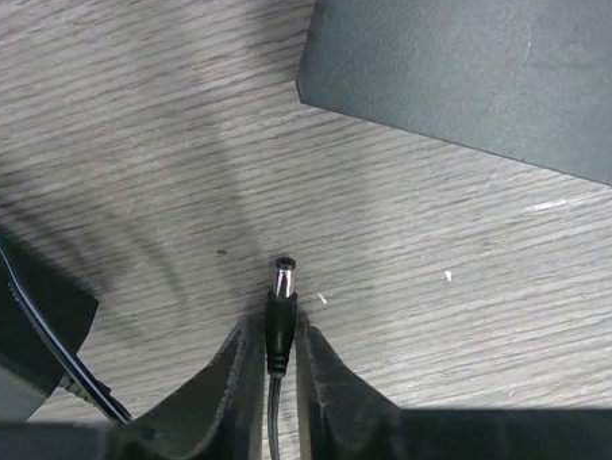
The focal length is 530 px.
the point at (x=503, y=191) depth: 13.5 cm
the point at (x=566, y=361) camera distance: 15.9 cm
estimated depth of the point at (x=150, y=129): 12.5 cm
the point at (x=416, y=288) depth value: 14.6 cm
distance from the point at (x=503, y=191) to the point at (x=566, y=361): 6.2 cm
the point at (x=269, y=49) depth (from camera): 11.9 cm
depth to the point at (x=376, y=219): 13.7 cm
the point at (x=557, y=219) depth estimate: 13.9 cm
